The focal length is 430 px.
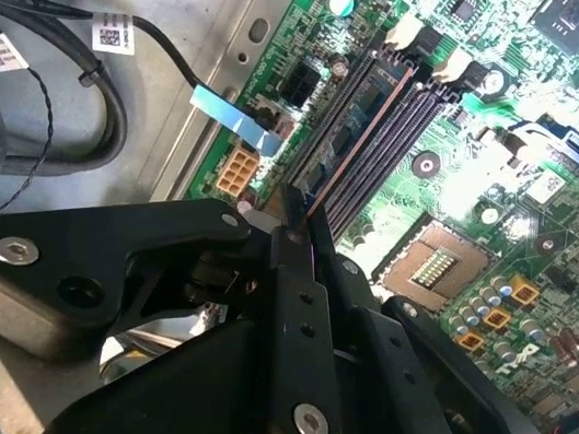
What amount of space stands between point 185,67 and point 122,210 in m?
0.079

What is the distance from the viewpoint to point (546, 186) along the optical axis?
18.7 centimetres

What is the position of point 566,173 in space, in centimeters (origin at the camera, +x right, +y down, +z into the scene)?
(11.7, -1.9, 18.5)

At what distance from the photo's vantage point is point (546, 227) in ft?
0.648

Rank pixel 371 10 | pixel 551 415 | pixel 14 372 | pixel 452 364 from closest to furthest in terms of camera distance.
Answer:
1. pixel 14 372
2. pixel 452 364
3. pixel 371 10
4. pixel 551 415

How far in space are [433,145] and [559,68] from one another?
2.05 inches

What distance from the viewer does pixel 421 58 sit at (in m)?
0.147

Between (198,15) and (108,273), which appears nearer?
(108,273)

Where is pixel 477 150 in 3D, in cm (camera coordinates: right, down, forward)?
(7.7, -2.7, 17.9)

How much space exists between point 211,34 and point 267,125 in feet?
0.142

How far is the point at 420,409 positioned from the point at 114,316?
5.3 cm

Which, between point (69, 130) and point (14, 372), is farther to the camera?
point (69, 130)

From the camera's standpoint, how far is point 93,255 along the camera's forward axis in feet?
0.254

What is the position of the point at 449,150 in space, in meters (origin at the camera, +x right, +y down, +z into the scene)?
(0.065, -0.027, 0.178)

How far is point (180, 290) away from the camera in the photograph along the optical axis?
0.354 ft

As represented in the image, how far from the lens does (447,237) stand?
197 millimetres

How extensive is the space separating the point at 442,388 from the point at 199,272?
63 millimetres

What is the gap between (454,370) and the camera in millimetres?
96

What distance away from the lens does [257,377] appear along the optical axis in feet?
0.241

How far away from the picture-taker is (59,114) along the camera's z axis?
18.1 cm

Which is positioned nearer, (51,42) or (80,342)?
(80,342)

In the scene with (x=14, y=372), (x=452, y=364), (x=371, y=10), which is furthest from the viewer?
(x=371, y=10)

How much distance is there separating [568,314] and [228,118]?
0.199 meters
